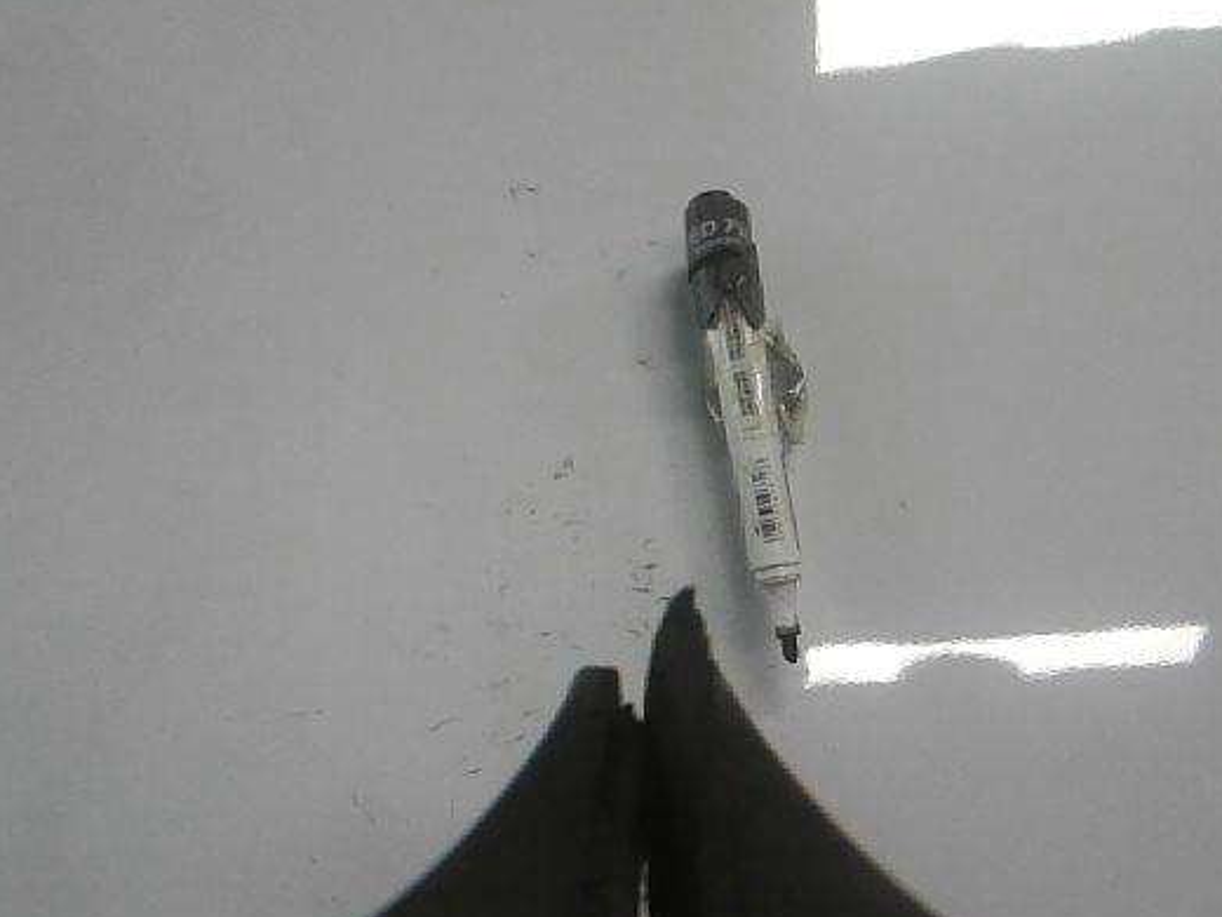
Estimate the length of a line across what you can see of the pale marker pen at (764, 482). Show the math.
Real size ≈ 13.5 cm
Edge pixels: (717, 192), (793, 661)
Apparent size = √((793 - 717)² + (661 - 192)²) = 475 px
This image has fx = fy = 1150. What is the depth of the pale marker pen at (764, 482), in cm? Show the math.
Distance = focal length × real size / apparent size = 1150 × 13.5 / 475 = 32.7 cm
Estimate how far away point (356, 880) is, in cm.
32.8
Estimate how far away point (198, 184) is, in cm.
37.7
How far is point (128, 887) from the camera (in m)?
0.333
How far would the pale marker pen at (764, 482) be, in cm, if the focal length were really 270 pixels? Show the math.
Distance = focal length × real size / apparent size = 270 × 13.5 / 475 = 7.7 cm
